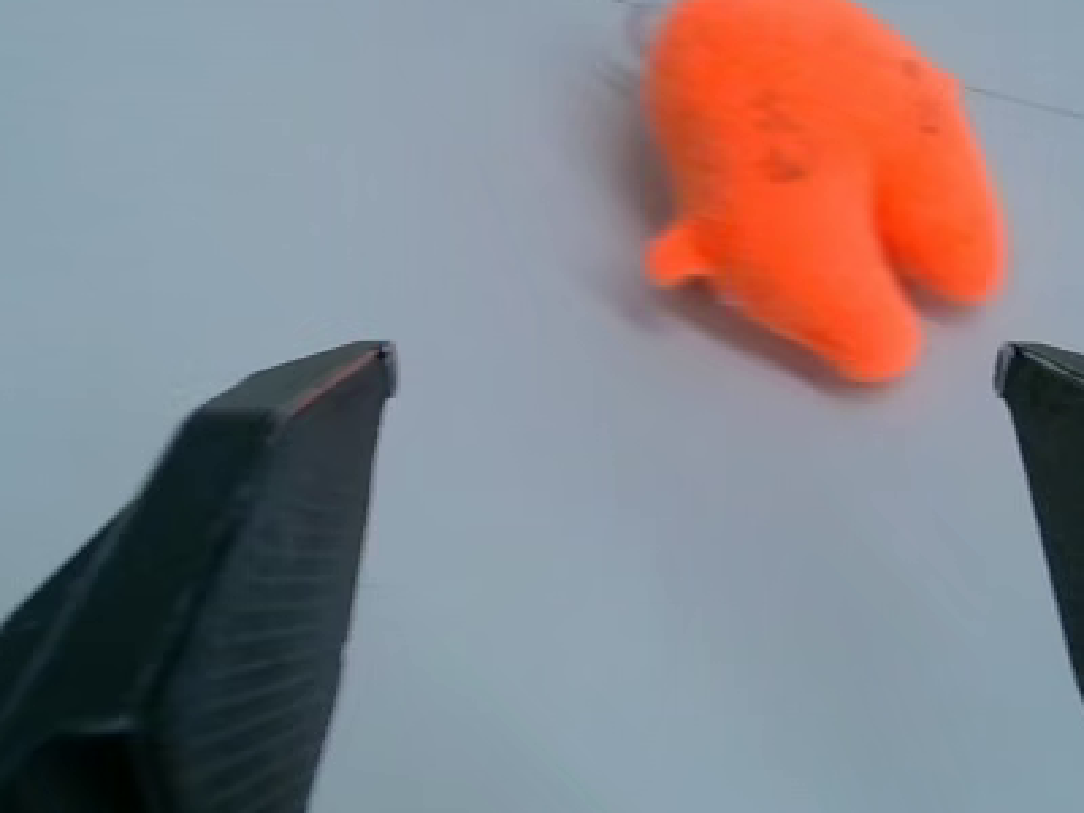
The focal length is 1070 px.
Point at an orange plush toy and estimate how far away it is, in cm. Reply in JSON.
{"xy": [817, 180], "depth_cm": 23.0}
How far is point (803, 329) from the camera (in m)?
0.23
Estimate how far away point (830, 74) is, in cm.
23.7
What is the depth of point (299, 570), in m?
0.07
